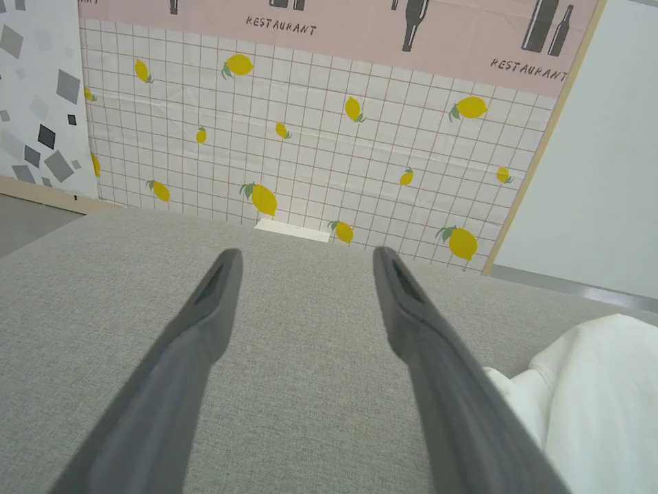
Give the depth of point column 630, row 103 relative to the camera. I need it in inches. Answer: 38in.
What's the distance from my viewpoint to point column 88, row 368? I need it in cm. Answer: 23cm.
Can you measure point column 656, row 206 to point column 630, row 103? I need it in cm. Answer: 34cm.
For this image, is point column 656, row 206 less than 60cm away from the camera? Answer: No.
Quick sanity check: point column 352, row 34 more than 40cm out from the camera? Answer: Yes.
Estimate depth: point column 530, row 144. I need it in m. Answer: 0.86m.
